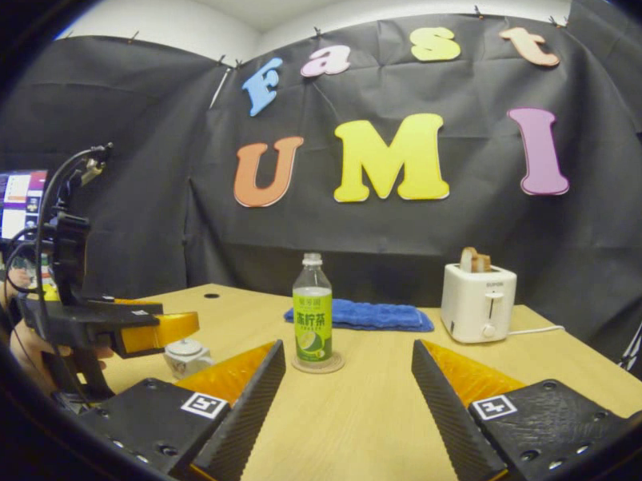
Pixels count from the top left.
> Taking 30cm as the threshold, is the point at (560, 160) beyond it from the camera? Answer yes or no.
yes
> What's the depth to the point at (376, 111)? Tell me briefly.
About 74.3cm from the camera.
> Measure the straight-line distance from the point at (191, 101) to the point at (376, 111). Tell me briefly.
About 104.4cm apart.
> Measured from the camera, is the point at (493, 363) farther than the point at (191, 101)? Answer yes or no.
no
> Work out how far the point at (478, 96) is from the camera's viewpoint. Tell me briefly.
58.2cm or so.
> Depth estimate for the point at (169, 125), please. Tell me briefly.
Looks like 102.5cm.
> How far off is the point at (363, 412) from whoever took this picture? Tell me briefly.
26.5cm or so.
